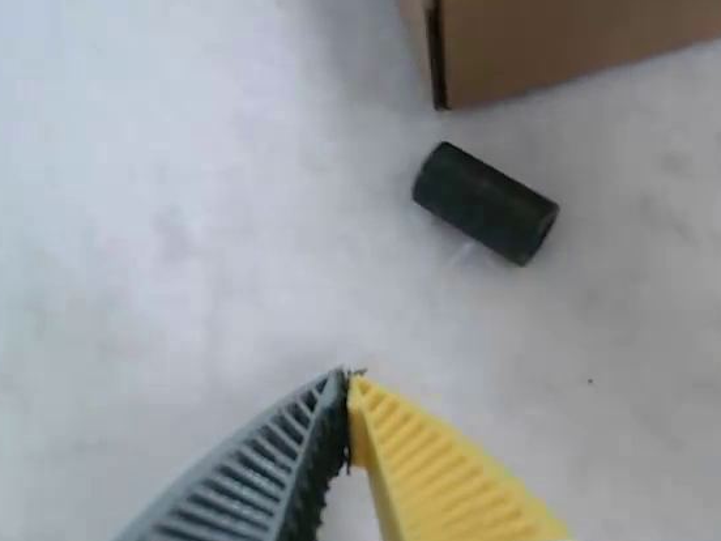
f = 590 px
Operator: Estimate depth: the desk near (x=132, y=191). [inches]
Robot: 7.6
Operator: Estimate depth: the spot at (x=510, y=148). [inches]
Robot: 6.7
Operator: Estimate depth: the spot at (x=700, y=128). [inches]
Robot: 6.4
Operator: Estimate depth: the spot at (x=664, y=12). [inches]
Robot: 6.0
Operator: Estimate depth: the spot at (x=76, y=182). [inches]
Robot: 7.8
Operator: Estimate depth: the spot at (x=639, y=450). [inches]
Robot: 5.5
